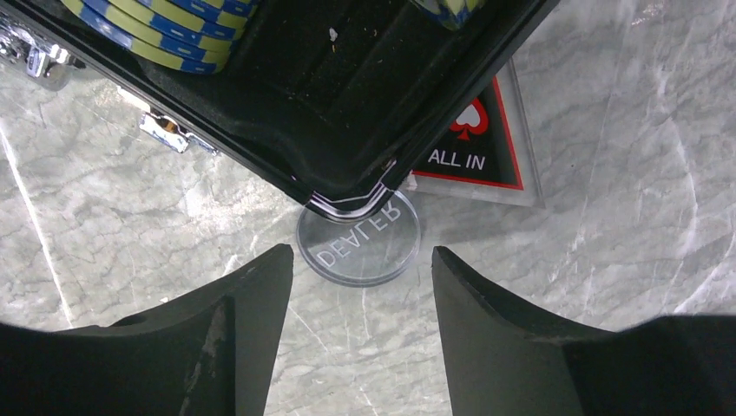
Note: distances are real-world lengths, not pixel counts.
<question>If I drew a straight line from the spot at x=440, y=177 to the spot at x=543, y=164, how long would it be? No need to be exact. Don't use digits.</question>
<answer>four centimetres</answer>
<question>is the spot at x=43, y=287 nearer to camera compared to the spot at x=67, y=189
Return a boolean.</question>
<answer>false</answer>
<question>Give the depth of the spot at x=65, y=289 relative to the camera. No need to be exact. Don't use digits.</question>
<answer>eighteen centimetres</answer>
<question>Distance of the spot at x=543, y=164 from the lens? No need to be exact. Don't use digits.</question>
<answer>fourteen centimetres</answer>
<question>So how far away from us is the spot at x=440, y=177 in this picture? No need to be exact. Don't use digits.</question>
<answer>fourteen centimetres</answer>
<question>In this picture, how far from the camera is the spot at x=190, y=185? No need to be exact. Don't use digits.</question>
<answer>fifteen centimetres</answer>
